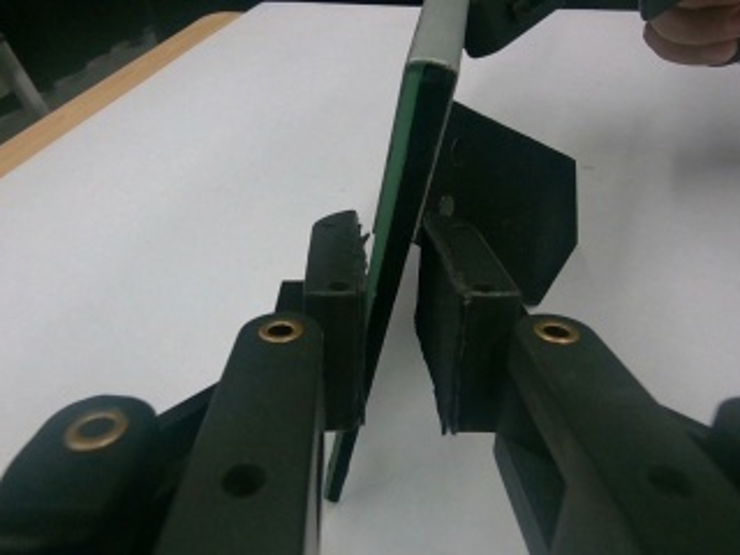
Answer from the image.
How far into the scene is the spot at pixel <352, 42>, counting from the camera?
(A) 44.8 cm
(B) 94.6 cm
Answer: A
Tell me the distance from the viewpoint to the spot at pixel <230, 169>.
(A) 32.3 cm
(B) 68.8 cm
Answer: A
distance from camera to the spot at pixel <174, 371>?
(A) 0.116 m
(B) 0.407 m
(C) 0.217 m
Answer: C
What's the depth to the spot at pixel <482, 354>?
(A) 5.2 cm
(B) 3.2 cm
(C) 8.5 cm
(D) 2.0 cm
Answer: C
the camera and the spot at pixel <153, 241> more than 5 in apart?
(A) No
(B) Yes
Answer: B
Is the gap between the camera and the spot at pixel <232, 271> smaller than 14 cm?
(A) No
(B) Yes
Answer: A
